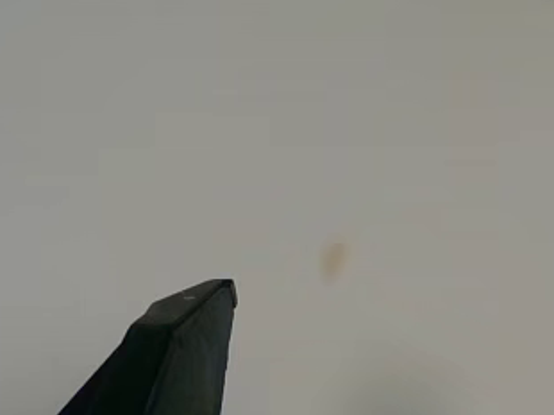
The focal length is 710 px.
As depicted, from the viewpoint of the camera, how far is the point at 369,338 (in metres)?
0.226

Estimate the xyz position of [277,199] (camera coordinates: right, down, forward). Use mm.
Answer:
(1, -3, 265)

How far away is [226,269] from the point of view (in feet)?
0.789

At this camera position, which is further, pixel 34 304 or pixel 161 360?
pixel 34 304

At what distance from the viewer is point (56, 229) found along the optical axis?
0.803 ft

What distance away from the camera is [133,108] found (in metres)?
0.290

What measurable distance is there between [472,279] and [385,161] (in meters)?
0.064

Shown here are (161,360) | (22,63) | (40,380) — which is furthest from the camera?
(22,63)

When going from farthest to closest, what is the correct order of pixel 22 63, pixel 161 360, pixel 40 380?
pixel 22 63 > pixel 40 380 > pixel 161 360

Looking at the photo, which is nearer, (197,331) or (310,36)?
(197,331)

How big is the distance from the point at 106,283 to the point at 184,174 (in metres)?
0.055

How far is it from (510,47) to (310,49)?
0.102m

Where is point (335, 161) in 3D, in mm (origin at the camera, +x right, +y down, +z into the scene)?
(23, -18, 282)

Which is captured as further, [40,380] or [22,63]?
[22,63]

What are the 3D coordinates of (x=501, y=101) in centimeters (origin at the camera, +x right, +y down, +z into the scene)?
(10.3, -4.9, 32.0)

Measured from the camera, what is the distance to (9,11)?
0.320 metres

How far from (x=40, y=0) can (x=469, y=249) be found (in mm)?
211

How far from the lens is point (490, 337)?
23.1cm

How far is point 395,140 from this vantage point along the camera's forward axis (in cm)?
29.4

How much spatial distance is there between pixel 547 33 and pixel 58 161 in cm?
24.6

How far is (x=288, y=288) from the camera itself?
0.778 ft

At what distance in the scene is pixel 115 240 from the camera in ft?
0.802
